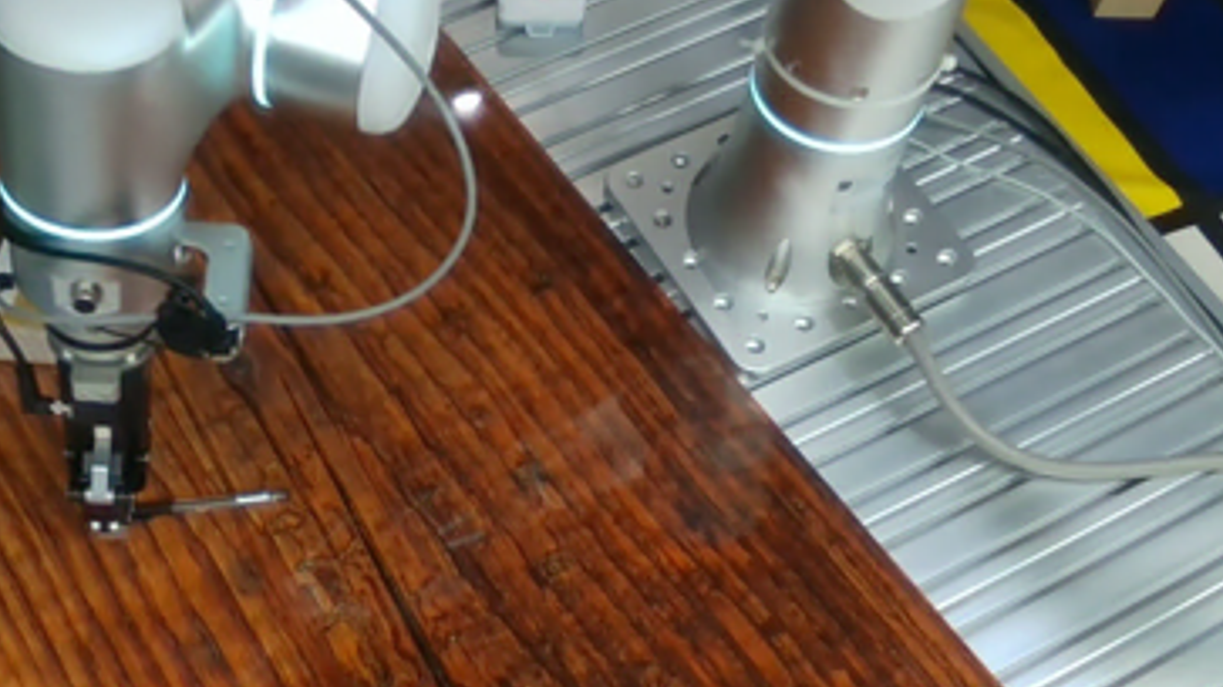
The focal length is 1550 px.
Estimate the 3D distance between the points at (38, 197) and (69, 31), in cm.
11.1
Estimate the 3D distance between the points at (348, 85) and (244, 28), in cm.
6.3
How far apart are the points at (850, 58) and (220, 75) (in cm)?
42.9
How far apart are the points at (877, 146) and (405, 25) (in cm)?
41.0
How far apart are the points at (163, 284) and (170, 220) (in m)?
0.044
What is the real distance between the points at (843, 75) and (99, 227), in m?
0.508
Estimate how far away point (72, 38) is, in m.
0.721
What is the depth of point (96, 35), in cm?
72.1
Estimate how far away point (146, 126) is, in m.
0.778
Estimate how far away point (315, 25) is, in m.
0.825
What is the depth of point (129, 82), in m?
0.750
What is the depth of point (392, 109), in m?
0.850
